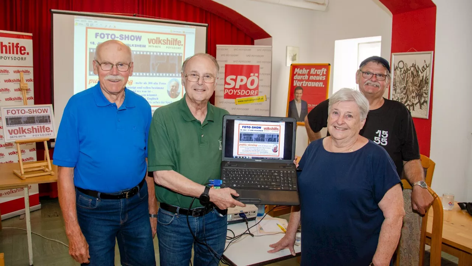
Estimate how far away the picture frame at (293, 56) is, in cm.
634.4
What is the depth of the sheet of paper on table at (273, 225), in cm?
237.9
